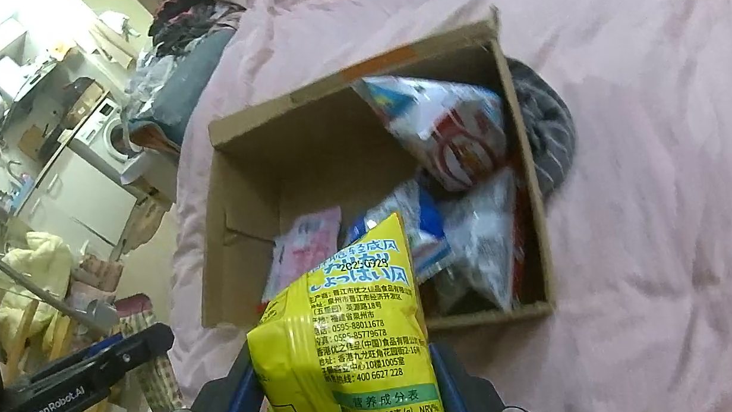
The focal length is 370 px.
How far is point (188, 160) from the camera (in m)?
0.56
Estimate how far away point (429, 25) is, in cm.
54.6
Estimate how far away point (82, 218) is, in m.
2.08
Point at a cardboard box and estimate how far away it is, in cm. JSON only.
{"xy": [310, 149], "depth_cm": 35.6}
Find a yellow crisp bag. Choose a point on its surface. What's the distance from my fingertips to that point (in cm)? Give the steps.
Where the fingertips would meet: pixel (350, 355), depth ≈ 12.9 cm
Yellow crisp bag: pixel (340, 356), depth ≈ 9.0 cm
Forward = object depth - fingertip depth = 9.0 - 12.9 = -3.9 cm
Right of the fingertips ≈ -0.3 cm
Down from the fingertips ≈ -1.1 cm
Total distance = sqrt(forward^2 + right^2 + down^2) = sqrt((-3.9)^2 + (-0.3)^2 + (-1.1)^2) = 4.1 cm
